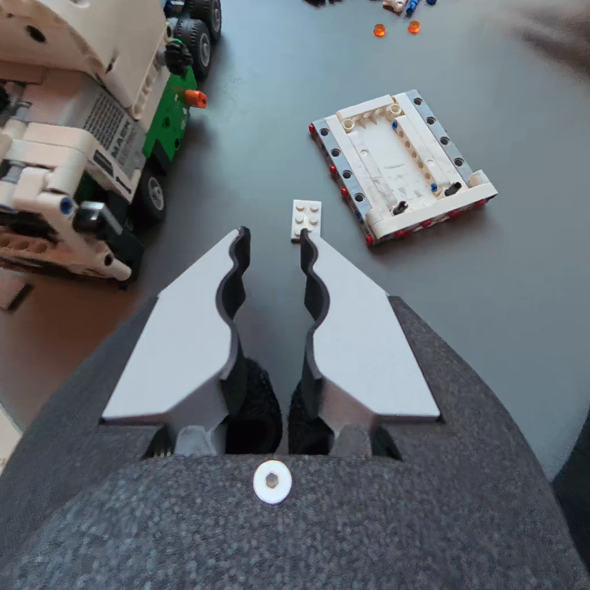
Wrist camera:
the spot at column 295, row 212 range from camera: 17 centimeters
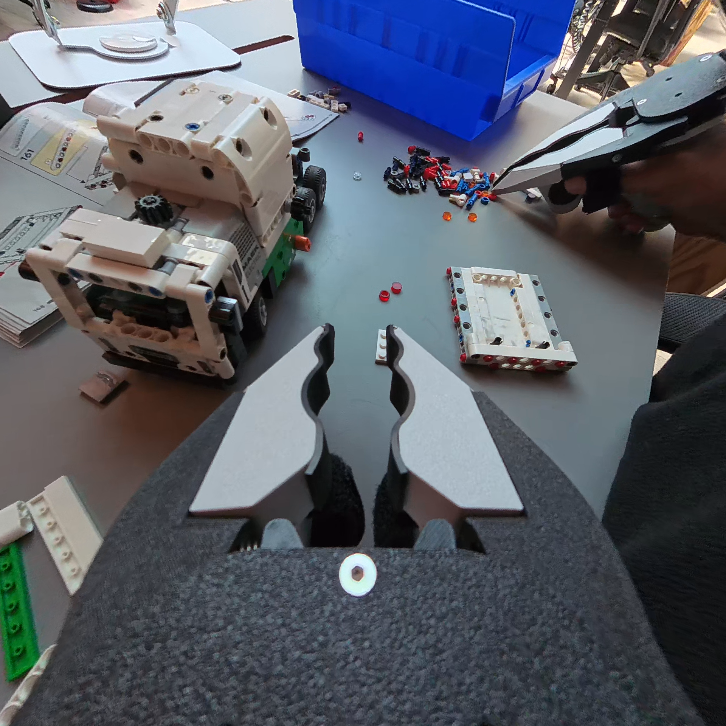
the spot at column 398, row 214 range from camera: 28 centimeters
